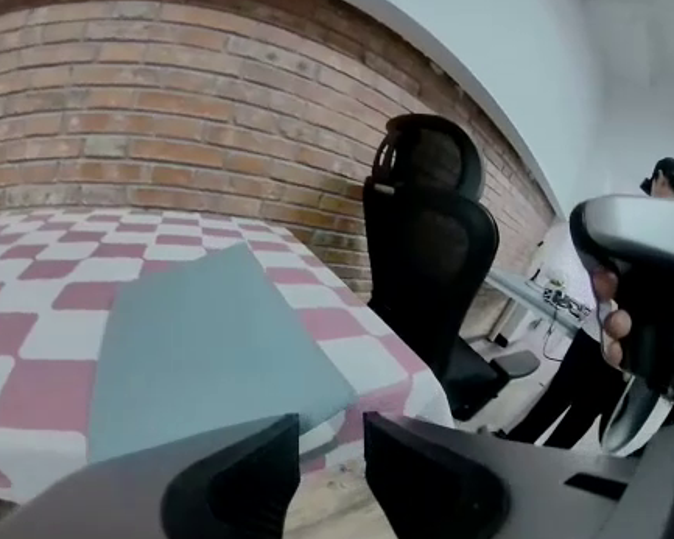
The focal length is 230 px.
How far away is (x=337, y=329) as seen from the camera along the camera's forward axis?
10.62 inches

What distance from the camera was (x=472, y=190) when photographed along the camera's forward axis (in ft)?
1.302

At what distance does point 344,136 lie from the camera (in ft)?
2.222

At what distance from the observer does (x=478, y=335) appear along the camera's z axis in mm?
2075

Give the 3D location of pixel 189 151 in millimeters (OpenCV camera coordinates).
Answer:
(-358, -298, 501)

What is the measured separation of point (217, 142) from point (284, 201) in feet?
0.793

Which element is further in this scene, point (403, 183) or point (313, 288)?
point (403, 183)

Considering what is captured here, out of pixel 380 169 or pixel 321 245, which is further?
pixel 321 245

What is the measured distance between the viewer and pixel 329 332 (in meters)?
0.259

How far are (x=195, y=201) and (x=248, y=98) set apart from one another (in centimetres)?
29.4

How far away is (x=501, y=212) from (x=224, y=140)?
4.900ft

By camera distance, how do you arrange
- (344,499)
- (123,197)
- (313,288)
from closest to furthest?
(313,288), (123,197), (344,499)

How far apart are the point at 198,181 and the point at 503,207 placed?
1.552m

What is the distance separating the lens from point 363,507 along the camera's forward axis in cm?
58.0

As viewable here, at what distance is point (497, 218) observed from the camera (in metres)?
1.290

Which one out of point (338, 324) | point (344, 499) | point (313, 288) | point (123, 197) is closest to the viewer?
point (338, 324)

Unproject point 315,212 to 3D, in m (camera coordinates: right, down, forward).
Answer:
(-0.068, -0.181, 0.740)

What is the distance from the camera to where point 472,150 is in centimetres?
38.9

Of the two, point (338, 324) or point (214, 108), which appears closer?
point (338, 324)

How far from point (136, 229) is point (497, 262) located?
1939 millimetres

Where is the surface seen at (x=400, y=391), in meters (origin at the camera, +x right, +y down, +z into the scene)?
(0.063, 0.118, 0.206)

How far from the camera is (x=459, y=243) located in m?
0.386

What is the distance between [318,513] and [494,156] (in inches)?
67.11
